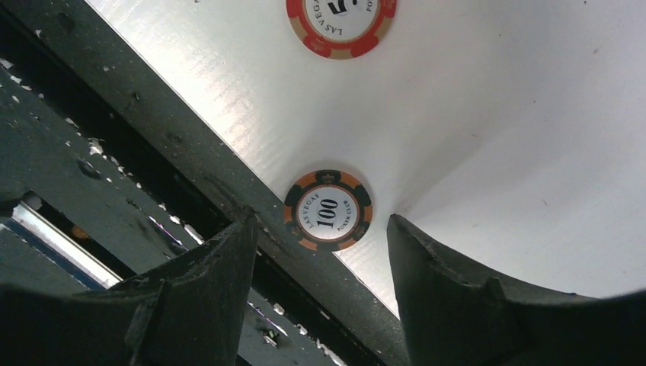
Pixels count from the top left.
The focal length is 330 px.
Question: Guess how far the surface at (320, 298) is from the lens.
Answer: 17.3 cm

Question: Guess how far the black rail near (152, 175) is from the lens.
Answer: 14.7 cm

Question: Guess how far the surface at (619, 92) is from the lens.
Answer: 13.0 cm

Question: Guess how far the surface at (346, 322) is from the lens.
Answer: 17.8 cm

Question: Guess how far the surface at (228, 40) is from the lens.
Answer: 12.4 cm

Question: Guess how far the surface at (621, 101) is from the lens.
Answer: 13.2 cm

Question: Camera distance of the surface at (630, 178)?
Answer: 14.4 cm

